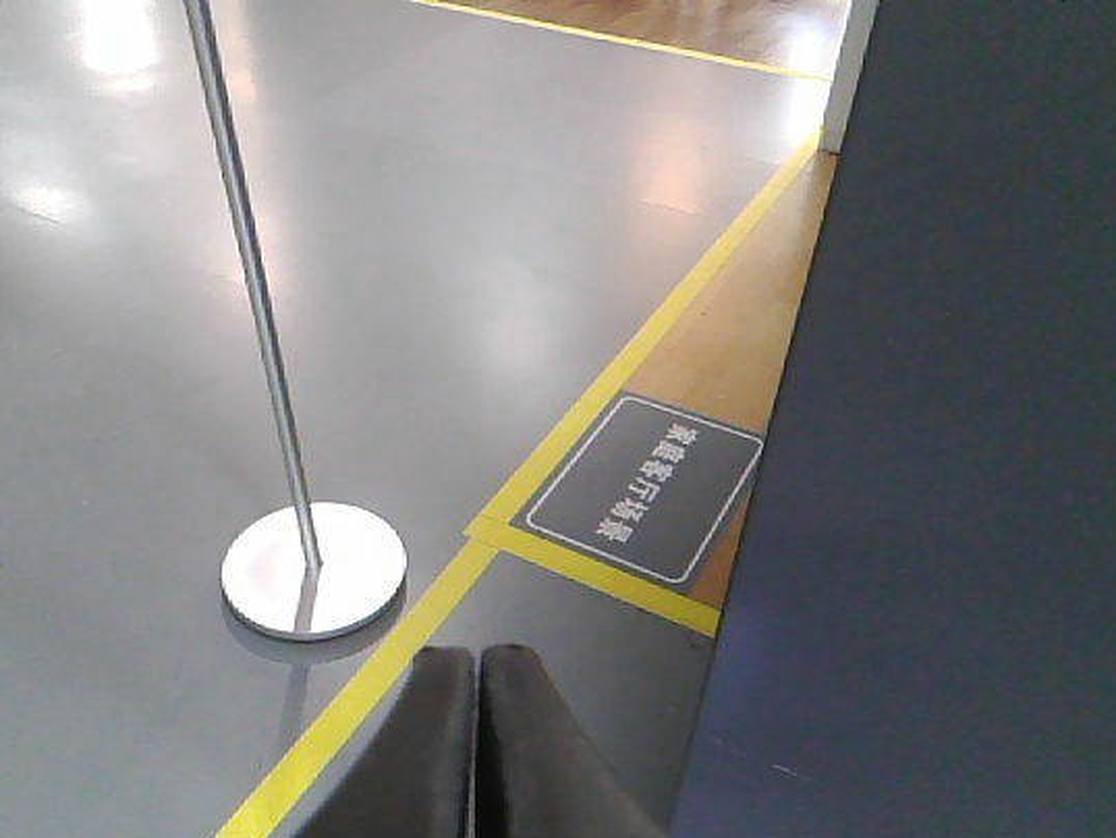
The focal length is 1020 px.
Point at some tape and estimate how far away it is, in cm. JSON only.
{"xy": [357, 706], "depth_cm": 140.7}
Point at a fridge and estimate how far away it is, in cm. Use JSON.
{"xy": [959, 478], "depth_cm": 49.4}
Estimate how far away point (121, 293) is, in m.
2.276
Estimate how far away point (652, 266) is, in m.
2.346
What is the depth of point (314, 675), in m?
1.446
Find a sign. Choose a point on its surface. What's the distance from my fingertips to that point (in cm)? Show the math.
Where the fingertips would meet: pixel (482, 717), depth ≈ 12.0 cm
Sign: pixel (644, 488), depth ≈ 175.3 cm
Ahead = object depth - fingertip depth = 175.3 - 12.0 = 163.3 cm
Right of the fingertips ≈ 27.9 cm
Down from the fingertips ≈ 1.4 cm
Straight-line distance = √(ahead² + right² + down²) = √(163.3² + 27.9² + 1.4²) = 165.7 cm
